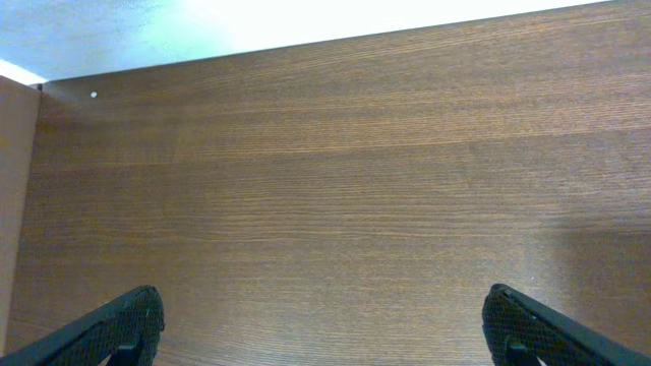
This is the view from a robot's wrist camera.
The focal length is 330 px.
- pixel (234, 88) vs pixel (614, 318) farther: pixel (234, 88)
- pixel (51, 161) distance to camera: 493mm
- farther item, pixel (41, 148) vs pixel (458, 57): pixel (41, 148)
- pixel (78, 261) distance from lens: 452mm
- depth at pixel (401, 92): 395mm
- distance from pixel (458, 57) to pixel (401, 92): 77mm
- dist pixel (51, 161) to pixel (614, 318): 731mm
